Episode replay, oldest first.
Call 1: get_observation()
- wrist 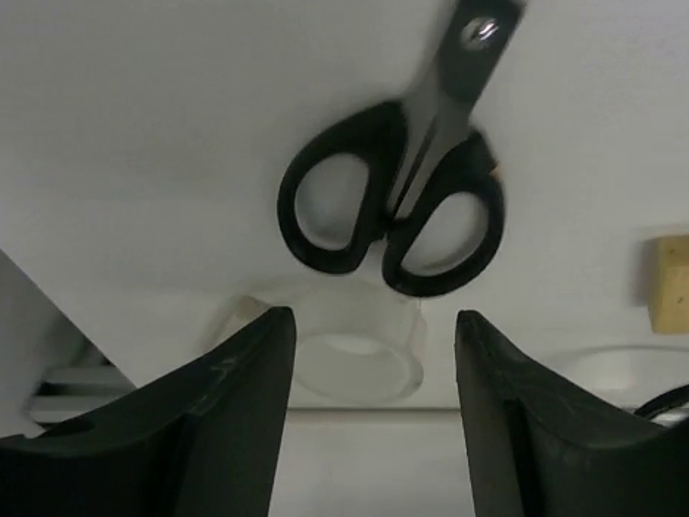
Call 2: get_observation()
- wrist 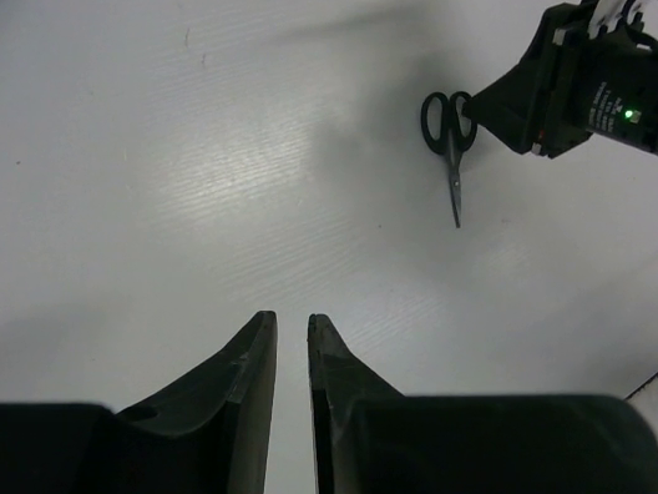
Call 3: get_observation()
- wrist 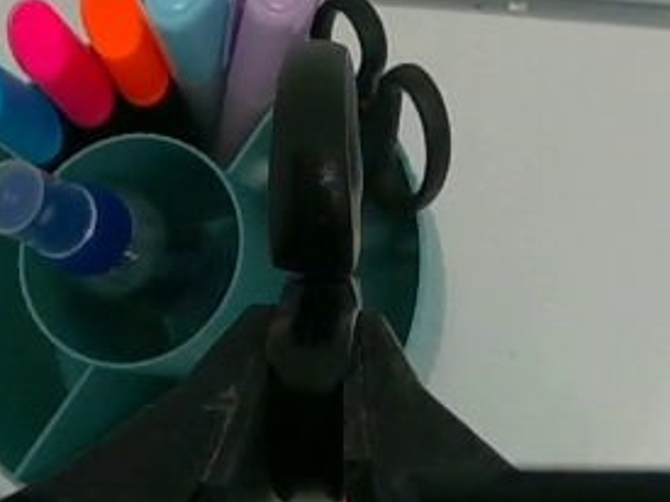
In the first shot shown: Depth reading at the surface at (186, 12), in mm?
137 millimeters
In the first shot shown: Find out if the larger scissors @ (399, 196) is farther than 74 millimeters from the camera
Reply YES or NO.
YES
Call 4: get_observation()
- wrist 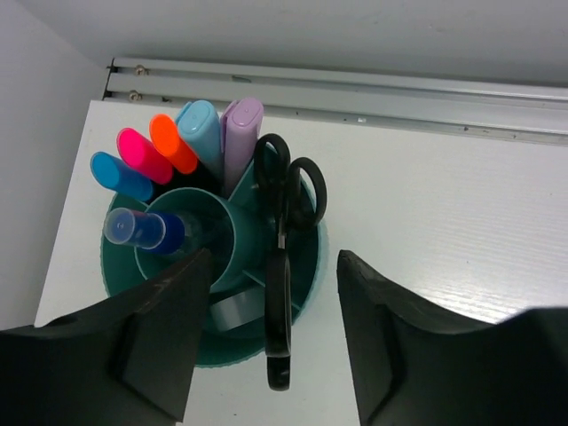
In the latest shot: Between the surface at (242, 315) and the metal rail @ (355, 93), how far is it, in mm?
224 millimeters
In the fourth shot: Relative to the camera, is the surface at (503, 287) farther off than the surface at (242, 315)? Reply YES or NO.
YES
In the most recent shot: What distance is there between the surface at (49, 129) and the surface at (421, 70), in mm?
422 millimeters
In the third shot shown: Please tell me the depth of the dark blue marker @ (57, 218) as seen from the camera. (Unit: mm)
216 millimeters
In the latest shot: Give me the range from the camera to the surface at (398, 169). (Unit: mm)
286 millimeters
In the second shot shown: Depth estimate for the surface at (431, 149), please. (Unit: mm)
416 millimeters
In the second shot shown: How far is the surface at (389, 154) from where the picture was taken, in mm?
399 millimeters
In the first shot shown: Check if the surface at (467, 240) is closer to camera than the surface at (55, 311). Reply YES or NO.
YES
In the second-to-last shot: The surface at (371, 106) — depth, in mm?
232 millimeters
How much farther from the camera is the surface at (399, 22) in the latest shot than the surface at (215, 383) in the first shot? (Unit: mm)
185 millimeters
